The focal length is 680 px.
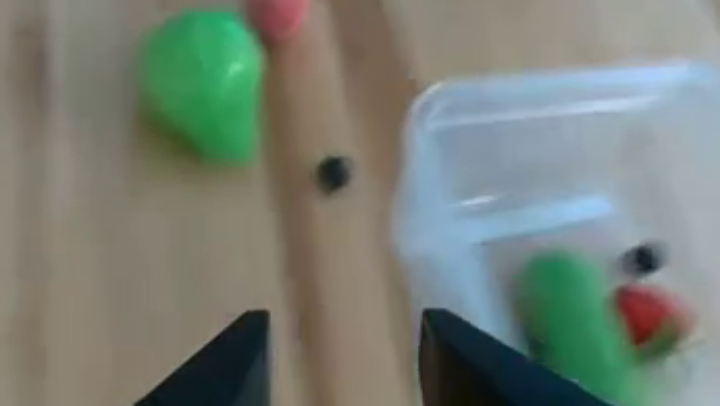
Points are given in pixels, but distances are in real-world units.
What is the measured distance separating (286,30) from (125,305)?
14.6 cm

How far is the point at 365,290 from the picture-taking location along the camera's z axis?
11.07 inches

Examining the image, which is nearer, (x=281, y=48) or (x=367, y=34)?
(x=281, y=48)

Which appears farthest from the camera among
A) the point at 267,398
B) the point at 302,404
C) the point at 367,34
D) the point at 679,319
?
the point at 367,34

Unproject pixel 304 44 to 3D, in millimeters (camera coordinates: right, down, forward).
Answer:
(-27, -76, 329)

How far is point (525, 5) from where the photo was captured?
40.0 centimetres

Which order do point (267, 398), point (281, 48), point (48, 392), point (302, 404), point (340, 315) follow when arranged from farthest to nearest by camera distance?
point (281, 48) → point (340, 315) → point (302, 404) → point (48, 392) → point (267, 398)

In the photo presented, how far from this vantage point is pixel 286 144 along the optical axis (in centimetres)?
29.9

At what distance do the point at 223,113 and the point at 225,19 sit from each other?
0.121 feet

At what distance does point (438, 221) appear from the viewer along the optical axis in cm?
30.7

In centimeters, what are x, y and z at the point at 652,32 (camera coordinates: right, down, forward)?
(17.4, -10.2, 42.9)

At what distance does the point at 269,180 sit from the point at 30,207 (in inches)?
3.81

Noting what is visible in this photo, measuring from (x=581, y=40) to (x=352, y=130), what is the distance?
0.166 m

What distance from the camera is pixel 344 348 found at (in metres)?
0.266

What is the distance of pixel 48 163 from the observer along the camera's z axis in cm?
25.5

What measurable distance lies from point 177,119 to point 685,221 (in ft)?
0.827

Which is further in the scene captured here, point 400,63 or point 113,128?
point 400,63

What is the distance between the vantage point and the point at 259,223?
27.7cm

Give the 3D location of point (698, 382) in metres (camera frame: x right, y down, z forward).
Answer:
(0.153, 0.082, 0.320)

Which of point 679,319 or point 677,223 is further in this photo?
point 677,223

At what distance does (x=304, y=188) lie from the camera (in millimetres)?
292

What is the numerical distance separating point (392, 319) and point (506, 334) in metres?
0.050

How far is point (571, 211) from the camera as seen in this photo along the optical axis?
0.338 metres
